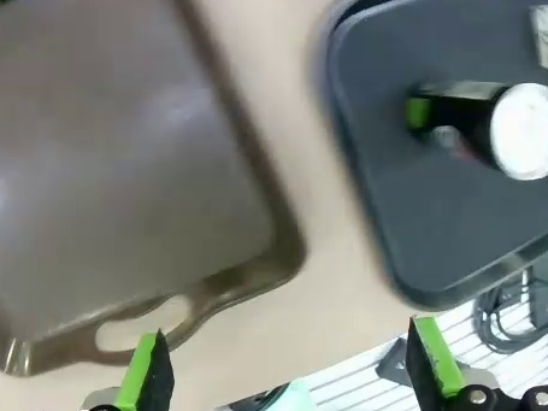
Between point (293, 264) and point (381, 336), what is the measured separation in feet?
0.398

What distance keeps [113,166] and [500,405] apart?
27.2 cm

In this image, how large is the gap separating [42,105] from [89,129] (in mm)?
40

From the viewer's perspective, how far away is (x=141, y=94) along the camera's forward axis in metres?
0.279

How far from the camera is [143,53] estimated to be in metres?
0.271

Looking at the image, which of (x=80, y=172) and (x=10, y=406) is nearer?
(x=80, y=172)

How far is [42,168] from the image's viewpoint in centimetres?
28.2

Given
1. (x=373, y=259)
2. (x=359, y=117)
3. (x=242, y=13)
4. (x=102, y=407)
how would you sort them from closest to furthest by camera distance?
(x=102, y=407) < (x=242, y=13) < (x=359, y=117) < (x=373, y=259)

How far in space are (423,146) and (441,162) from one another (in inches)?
0.86

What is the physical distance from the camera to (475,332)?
568mm

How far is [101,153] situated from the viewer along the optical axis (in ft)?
0.940

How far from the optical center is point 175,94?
0.282 m

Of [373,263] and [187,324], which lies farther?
[373,263]

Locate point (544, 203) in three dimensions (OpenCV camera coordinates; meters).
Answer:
(0.253, -0.002, 0.353)

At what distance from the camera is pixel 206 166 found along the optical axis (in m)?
0.300

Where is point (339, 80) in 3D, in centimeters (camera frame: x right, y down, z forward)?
(4.6, -8.8, 29.6)

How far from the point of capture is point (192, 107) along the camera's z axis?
0.287 m

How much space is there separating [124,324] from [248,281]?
10.8cm

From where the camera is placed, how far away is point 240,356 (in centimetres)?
35.4

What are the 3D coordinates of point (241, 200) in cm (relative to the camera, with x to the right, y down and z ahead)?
(-2.3, -0.3, 31.1)

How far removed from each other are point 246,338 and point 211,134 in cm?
16.9

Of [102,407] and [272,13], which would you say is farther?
[272,13]

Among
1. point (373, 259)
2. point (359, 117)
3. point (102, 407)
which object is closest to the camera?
point (102, 407)
